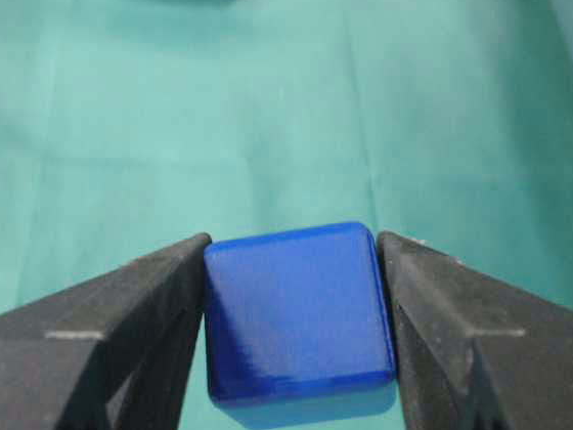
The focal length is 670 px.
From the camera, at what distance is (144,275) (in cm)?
11.4

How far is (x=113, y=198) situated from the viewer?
446mm

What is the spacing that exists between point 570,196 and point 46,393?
51.2cm

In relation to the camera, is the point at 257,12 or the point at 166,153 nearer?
the point at 166,153

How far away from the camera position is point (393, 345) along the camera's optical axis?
0.428 feet

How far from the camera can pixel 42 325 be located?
9.0 centimetres

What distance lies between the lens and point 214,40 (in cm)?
52.3

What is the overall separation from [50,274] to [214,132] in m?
0.15

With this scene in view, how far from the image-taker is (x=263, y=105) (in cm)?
50.4

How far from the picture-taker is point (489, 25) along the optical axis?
1.934 ft

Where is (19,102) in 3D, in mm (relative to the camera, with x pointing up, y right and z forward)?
(78, -185, 465)

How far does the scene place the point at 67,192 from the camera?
17.39 inches

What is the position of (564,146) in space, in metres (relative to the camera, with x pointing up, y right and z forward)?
(0.056, 0.229, 0.545)

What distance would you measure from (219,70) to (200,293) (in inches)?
15.29

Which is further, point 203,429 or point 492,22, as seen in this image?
point 492,22

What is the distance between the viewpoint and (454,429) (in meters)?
0.11

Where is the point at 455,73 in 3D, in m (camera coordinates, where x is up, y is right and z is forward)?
(0.119, 0.142, 0.557)

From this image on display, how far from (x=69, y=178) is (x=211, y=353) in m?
0.34

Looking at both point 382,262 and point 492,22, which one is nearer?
point 382,262

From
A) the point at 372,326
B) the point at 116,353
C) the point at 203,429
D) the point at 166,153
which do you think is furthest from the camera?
the point at 166,153

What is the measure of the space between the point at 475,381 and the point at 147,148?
0.41 meters

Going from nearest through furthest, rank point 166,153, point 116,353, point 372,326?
point 116,353 → point 372,326 → point 166,153

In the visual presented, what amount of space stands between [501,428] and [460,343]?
0.57 inches
